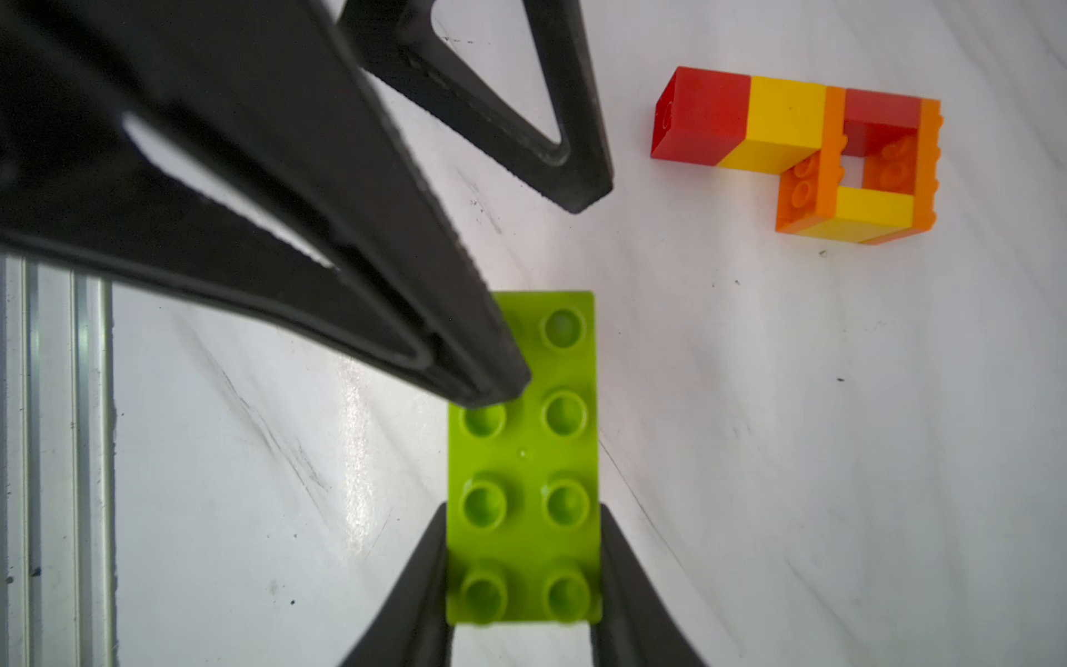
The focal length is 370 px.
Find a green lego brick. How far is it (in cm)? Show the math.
Position in the image: (524, 494)
Endpoints: (448, 459), (597, 456)
Apparent size = sqrt((597 - 448)^2 + (459 - 456)^2) = 149 px
True size ≈ 3.0 cm
Depth = focal length * true size / apparent size = 370 * 3.0 / 149 = 7.4 cm
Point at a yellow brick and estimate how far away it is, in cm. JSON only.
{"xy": [787, 105], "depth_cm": 19.1}
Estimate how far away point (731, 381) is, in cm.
21.5
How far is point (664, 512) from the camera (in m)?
0.211
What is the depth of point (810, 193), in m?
0.196
